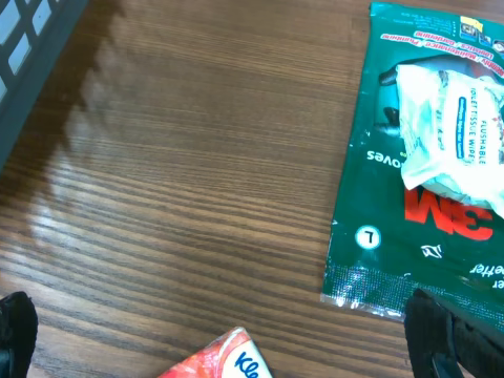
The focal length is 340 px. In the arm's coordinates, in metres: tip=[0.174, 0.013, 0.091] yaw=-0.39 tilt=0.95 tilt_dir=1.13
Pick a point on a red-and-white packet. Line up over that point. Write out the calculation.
Red-and-white packet: at (231, 358)
Spot straight below the gripper: (209, 339)
Gap right in the picture ≈ 0.011 m
Gap up in the picture ≈ -0.009 m
Picture right, in the arm's axes = (cos(yaw), sin(yaw)) = (cos(-0.39), sin(-0.39)) = (0.925, -0.380)
Picture up, in the arm's axes = (-sin(yaw), cos(yaw)) = (0.380, 0.925)
Move = gap right · picture right + gap up · picture up = 0.011 · (0.925, -0.380) + (-0.009) · (0.380, 0.925) = (0.007, -0.013) m
New position = tip + move = (0.174, 0.013) + (0.007, -0.013) = (0.181, 0.000) m
Length of the move = √(0.007² + (-0.013)²) = 0.015 m
Lined up already (within 0.02 m)? 0.015 < 0.02, so yes
